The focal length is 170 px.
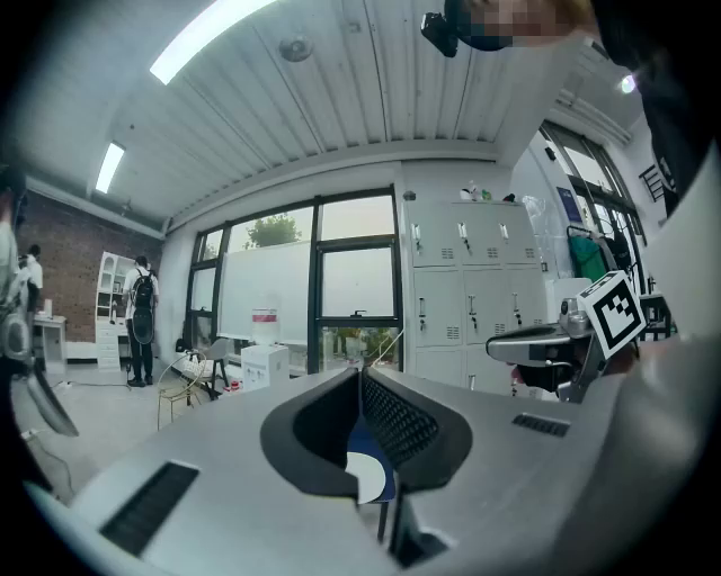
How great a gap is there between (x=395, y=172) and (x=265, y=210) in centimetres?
197.8

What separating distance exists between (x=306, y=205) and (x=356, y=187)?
72.4 centimetres

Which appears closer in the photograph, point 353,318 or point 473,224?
point 473,224

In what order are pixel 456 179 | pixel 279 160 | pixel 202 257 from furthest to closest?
1. pixel 202 257
2. pixel 279 160
3. pixel 456 179

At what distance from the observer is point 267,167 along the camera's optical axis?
182.4cm

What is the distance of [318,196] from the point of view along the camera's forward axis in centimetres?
209.5

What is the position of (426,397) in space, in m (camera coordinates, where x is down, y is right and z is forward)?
(0.053, 0.031, 0.068)

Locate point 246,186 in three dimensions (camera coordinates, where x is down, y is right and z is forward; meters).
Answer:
(-1.370, -1.579, 1.911)

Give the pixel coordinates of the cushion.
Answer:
(365, 478)

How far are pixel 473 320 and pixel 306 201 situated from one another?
2344 millimetres

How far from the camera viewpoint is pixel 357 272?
186.7 cm

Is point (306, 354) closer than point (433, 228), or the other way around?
point (433, 228)

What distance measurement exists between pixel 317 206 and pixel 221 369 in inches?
90.94

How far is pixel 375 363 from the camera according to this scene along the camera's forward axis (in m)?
1.72

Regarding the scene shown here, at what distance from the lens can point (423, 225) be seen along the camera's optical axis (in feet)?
3.35

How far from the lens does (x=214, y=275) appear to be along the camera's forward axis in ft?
7.54

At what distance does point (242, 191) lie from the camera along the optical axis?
1.94m

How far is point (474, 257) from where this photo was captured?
0.93 m
